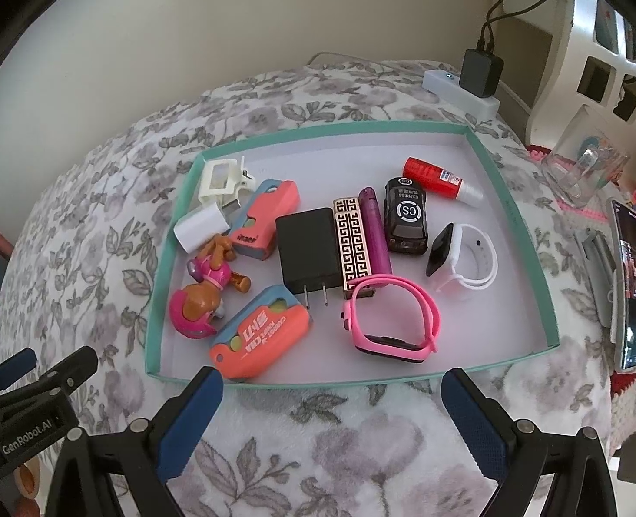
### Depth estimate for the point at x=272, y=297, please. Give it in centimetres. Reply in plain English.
The point at x=272, y=297 has a depth from the camera of 17.5 centimetres.

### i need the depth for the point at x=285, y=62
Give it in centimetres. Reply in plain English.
Along the camera's viewing axis, the point at x=285, y=62 is 44.3 centimetres out.

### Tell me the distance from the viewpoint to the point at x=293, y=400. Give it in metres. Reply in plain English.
The camera is separated from the point at x=293, y=400 by 0.160 metres.

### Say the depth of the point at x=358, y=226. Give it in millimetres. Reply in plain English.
Relative to the camera, the point at x=358, y=226 sits at a depth of 196 millimetres.

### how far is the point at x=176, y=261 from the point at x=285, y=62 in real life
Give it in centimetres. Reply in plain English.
Measured in 3D, the distance from the point at x=285, y=62 to the point at x=176, y=261 is 47.1 centimetres.

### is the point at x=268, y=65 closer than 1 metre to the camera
yes

